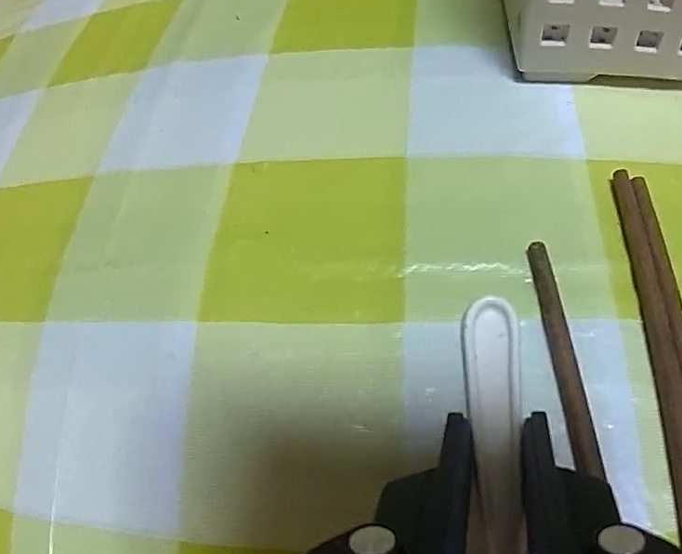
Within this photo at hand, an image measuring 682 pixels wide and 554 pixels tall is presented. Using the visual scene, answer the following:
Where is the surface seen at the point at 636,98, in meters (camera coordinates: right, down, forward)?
(0.103, -0.066, 0.179)

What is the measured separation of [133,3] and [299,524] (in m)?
0.257

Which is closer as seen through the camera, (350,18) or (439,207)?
(439,207)

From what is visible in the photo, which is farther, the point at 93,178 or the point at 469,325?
the point at 93,178

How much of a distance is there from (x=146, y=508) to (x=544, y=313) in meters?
0.116

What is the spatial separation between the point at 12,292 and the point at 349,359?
12.2 cm

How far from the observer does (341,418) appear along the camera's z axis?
137 millimetres

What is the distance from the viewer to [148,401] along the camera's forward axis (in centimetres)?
14.7

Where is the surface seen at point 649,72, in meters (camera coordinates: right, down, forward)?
(0.106, -0.076, 0.175)

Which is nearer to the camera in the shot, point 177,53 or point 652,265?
point 652,265

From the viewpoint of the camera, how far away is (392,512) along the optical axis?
3.47 inches

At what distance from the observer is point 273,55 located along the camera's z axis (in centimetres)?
21.4

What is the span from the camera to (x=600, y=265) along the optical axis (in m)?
0.148

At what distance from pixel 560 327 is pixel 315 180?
0.086m

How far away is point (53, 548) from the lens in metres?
0.130

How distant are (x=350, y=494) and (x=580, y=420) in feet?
0.189

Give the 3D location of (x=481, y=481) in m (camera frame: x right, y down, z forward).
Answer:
(0.030, 0.045, 0.118)

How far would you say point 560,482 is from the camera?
0.085 m

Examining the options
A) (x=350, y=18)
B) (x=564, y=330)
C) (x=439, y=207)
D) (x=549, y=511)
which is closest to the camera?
(x=549, y=511)

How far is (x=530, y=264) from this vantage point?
151 millimetres

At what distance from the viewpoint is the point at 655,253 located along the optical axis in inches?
5.67

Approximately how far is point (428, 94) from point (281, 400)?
11.4 centimetres

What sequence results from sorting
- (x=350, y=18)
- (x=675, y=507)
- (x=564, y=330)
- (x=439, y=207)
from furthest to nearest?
(x=350, y=18) → (x=439, y=207) → (x=564, y=330) → (x=675, y=507)
